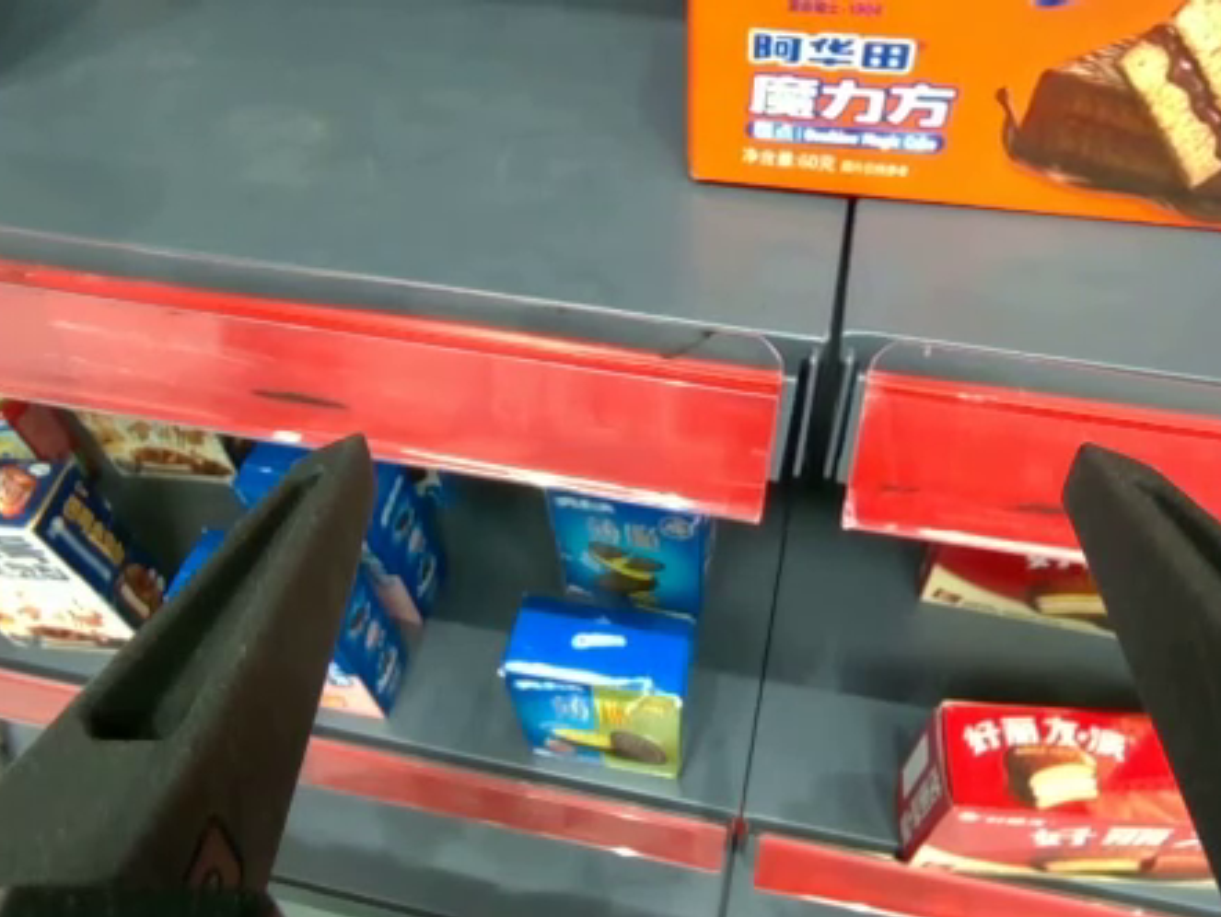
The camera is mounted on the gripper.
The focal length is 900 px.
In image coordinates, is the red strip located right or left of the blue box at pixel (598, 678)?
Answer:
left
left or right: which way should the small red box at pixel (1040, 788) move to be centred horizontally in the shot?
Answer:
left
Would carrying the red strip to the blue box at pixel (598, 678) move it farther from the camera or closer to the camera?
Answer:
farther
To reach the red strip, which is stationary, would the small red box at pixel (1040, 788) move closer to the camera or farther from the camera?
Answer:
closer
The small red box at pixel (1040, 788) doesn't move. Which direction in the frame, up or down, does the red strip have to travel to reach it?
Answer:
down
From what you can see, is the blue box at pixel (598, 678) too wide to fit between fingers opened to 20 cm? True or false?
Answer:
False.
